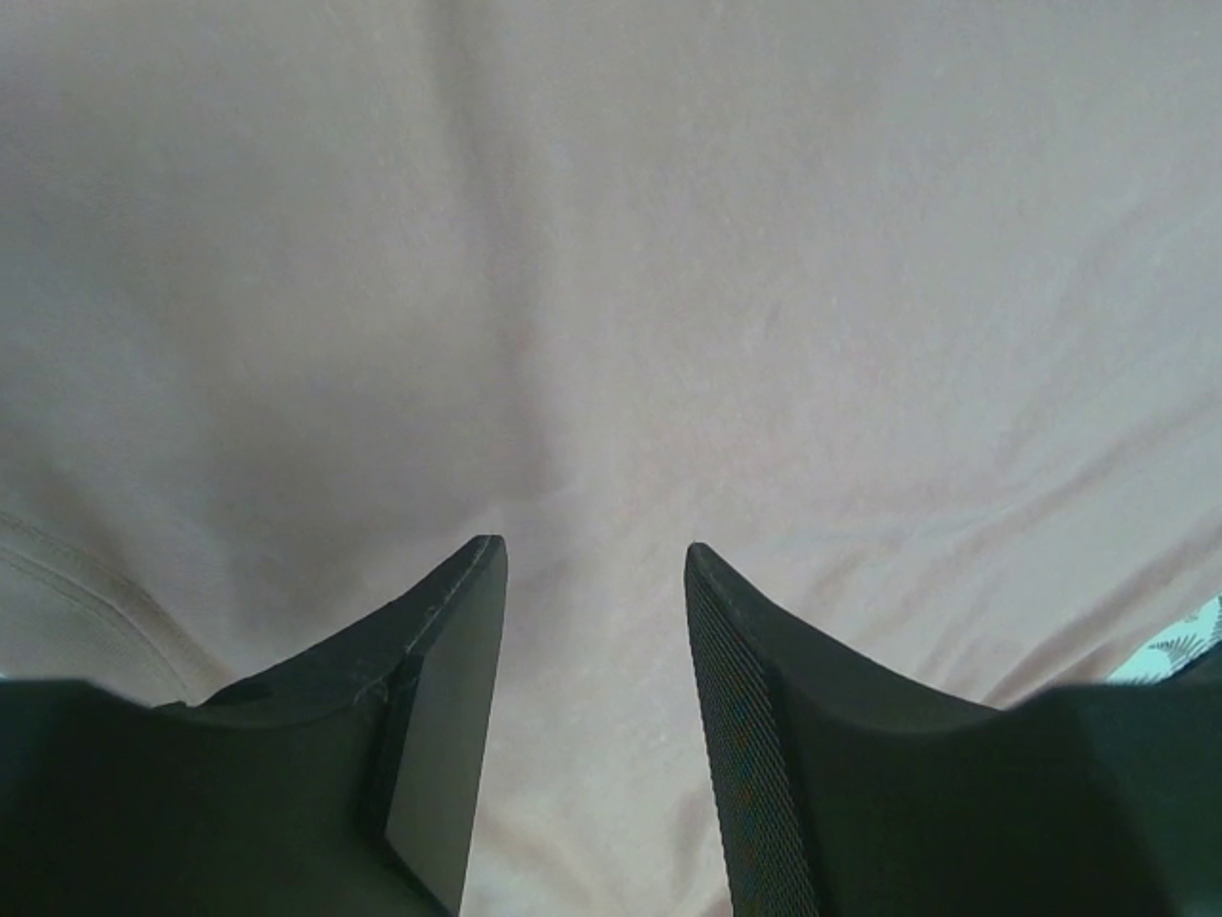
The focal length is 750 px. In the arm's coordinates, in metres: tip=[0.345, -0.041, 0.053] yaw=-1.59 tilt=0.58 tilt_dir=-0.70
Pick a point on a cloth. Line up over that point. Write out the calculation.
Cloth: pixel (829, 291)
Going straight down, the gripper lands at: (530, 477)
Gap right in the picture ≈ 0.080 m
Gap up in the picture ≈ 0.040 m
Picture right, in the arm's axes = (cos(yaw), sin(yaw)) = (cos(-1.59), sin(-1.59)) = (-0.019, -1.000)
Picture up, in the arm's axes = (-sin(yaw), cos(yaw)) = (1.000, -0.019)
Move = gap right × picture right + gap up × picture up = 0.080 × (-0.019, -1.000) + 0.040 × (1.000, -0.019) = (0.038, -0.081) m
Target = tip + move = (0.345, -0.041) + (0.038, -0.081) = (0.383, -0.122) m
Length of the move = √(0.038² + (-0.081)²) = 0.089 m
Lined up before moving (within 0.02 m)? 0.089 ≥ 0.02, so no
